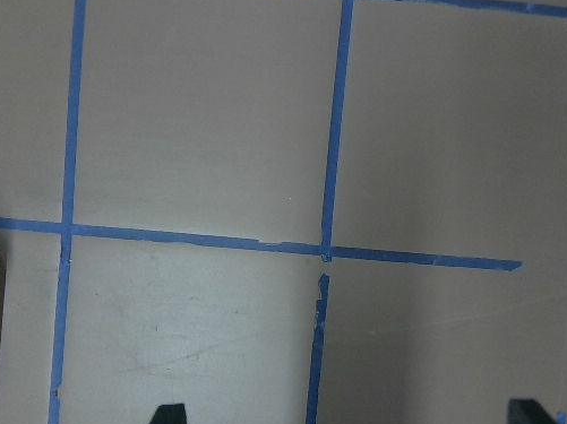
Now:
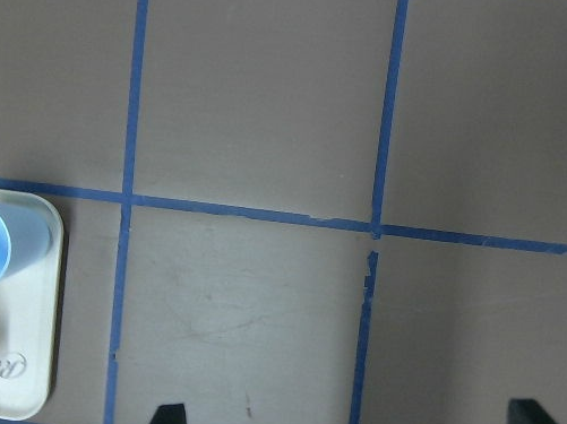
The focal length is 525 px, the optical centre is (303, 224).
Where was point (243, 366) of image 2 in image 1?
[194, 398]
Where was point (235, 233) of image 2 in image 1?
[182, 260]
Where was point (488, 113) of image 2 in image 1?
[434, 132]
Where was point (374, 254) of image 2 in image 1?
[325, 277]
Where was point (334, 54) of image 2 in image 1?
[278, 75]
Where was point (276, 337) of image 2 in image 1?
[227, 366]
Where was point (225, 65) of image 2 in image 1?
[166, 87]
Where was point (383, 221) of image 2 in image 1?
[333, 243]
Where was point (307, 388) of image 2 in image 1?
[260, 417]
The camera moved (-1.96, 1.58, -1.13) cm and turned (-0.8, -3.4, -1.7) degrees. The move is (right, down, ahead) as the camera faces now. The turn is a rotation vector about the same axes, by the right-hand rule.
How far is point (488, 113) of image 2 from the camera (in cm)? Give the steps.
Same point in image 1: (434, 132)
Lens distortion: small
Without the rotation = (434, 132) rotated by (0.8, 3.4, 1.7) degrees = (471, 127)
Shift in x = 471 - 488 = -17 px
Pixels from centre = 471 - 303 = 168 px
Depth = (focal length * move right - pixels from centre * move ahead) / shift = (525 * (-1.96) - 168 * (-1.13)) / (-17) = (-1029 - (-189.84)) / (-17) = -839.16 / (-17) = 49.4 cm
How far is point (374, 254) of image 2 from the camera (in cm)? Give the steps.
Same point in image 1: (325, 277)
Lens distortion: small
Without the rotation = (325, 277) rotated by (0.8, 3.4, 1.7) degrees = (355, 271)
Shift in x = 355 - 374 = -19 px
Pixels from centre = 355 - 303 = 52 px
Depth = (focal length * move right - pixels from centre * move ahead) / shift = (525 * (-1.96) - 52 * (-1.13)) / (-19) = (-1029 - (-58.76)) / (-19) = -970.24 / (-19) = 51.1 cm
